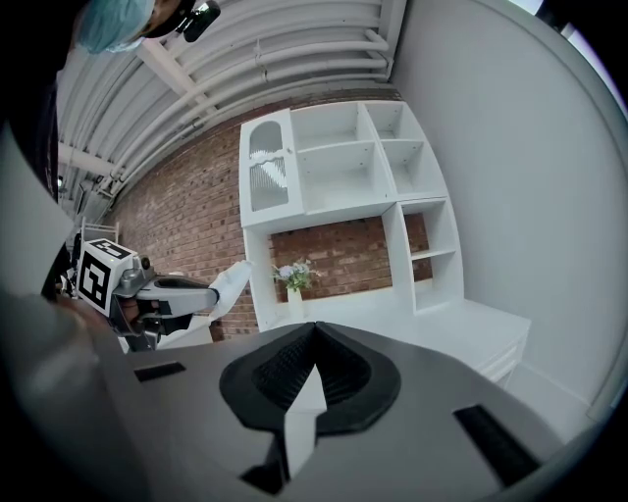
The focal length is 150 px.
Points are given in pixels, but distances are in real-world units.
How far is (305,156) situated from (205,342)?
4.445 feet

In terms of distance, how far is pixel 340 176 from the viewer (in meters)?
0.856

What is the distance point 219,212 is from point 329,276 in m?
0.963

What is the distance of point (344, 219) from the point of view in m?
0.809

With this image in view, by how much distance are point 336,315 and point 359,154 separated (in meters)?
0.871

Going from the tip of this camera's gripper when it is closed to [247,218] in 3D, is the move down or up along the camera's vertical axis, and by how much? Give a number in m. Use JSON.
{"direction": "up", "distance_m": 0.189}

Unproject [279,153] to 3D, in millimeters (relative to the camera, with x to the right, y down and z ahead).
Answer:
(-172, -459, 638)

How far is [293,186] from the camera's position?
24.31 inches

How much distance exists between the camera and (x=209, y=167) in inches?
42.37

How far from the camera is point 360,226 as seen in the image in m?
0.900

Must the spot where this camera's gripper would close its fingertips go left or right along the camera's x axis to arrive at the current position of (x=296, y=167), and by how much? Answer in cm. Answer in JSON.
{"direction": "left", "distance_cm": 7.4}

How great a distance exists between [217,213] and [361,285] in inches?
46.75

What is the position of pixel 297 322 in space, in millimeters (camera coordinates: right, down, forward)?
(-91, 402, 747)

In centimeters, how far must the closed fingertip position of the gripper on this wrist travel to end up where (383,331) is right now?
54.6

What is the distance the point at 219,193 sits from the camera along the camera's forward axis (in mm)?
1041

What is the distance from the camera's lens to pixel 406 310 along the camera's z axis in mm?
604

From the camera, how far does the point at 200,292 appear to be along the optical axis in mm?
160

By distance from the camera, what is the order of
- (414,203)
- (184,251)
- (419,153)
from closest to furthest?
(414,203) → (419,153) → (184,251)

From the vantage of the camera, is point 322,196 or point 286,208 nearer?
point 286,208

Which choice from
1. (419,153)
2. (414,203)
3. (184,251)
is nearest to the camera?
(414,203)

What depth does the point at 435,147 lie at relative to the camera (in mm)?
777

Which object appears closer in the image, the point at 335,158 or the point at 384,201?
the point at 384,201

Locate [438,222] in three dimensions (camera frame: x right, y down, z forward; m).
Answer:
(0.653, -0.136, 0.645)

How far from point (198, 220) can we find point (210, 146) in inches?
29.74

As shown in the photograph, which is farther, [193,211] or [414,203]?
[193,211]

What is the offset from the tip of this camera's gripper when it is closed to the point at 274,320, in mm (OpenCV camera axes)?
(-220, 355, 663)

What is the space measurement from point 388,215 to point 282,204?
52.7cm
